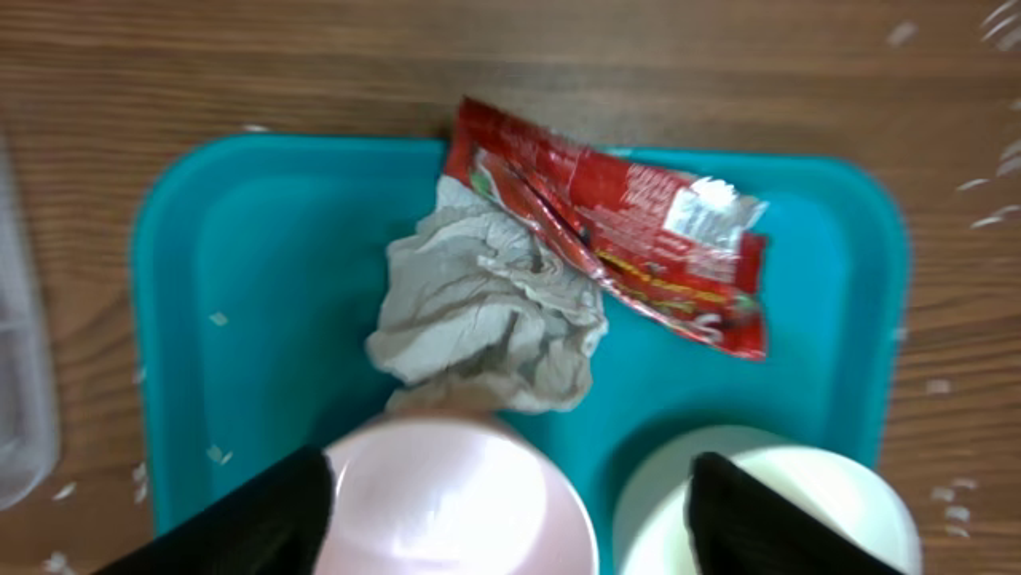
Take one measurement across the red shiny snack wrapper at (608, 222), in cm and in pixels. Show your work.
True span ≈ 12.9 cm
Opposite edges: (446, 161), (758, 279)
Apparent span = √((758 − 446)² + (279 − 161)²) = 334 px
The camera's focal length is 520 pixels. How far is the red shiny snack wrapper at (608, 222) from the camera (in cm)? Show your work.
Distance = focal length × true span / apparent span = 520 × 12.9 / 334 = 20.1 cm
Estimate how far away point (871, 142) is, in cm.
22.2
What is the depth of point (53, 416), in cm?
20.8
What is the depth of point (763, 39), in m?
0.210
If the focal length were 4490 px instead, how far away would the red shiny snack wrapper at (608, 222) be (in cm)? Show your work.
Distance = focal length × true span / apparent span = 4490 × 12.9 / 334 = 173.4 cm
